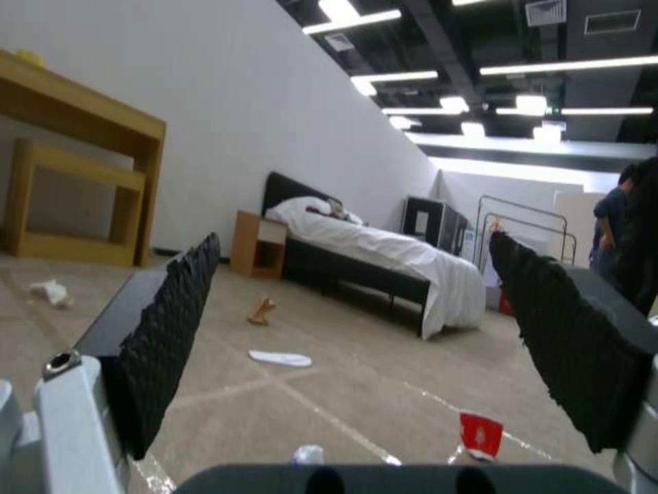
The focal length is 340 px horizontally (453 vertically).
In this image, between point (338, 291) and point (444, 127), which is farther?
point (444, 127)

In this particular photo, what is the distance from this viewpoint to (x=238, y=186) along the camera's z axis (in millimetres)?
3379

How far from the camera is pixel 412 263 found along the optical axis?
8.497 feet

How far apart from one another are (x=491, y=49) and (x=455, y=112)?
6.707 feet

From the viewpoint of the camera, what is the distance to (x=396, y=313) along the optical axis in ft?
10.476

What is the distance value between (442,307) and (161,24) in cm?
273.4

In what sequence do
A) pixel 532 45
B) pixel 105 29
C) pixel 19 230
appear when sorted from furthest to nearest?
pixel 532 45
pixel 105 29
pixel 19 230

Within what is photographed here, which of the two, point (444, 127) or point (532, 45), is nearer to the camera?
point (532, 45)

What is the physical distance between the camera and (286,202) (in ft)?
11.605

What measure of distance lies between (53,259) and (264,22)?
8.225 feet

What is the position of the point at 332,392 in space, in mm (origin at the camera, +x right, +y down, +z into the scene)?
(9, 409, 1243)

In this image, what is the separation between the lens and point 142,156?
2.400 meters

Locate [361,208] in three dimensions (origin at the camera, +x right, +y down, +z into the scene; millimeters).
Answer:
(488, -433, 5259)

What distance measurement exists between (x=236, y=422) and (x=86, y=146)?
220.4cm

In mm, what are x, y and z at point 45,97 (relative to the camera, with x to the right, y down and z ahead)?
(-1600, -623, 1870)

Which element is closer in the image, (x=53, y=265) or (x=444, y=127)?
(x=53, y=265)

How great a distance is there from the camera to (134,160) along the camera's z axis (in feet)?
8.231

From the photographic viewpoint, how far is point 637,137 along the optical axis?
23.058ft

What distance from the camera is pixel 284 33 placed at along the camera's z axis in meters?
3.651

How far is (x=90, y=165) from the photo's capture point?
200.6 cm

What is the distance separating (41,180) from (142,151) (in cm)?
60.9

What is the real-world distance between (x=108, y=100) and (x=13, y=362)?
1.534 meters

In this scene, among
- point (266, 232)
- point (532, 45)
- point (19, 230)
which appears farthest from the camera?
point (532, 45)
